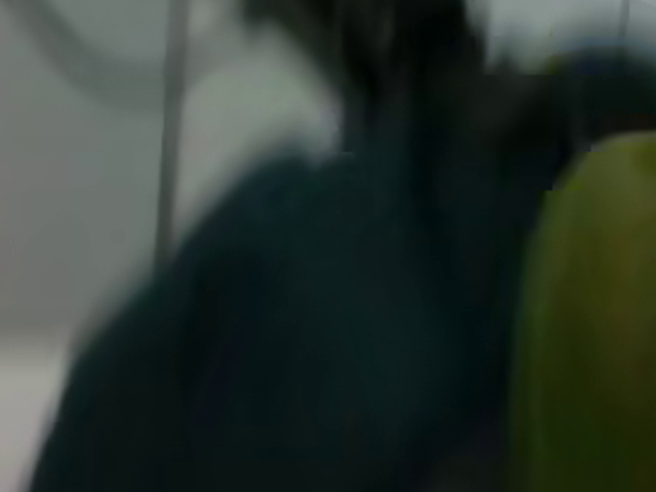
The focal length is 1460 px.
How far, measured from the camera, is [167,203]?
155.8 centimetres

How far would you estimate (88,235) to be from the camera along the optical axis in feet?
5.137

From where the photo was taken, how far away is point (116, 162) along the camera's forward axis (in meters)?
1.555

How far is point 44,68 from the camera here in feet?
4.973

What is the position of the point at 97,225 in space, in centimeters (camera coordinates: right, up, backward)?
(-24.6, 2.2, -156.5)

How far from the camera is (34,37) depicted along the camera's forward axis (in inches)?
59.32

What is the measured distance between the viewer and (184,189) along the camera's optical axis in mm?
1492

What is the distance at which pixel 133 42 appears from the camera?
1.530 metres

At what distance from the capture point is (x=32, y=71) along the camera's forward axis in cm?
151.4

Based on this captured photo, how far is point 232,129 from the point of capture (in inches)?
53.18
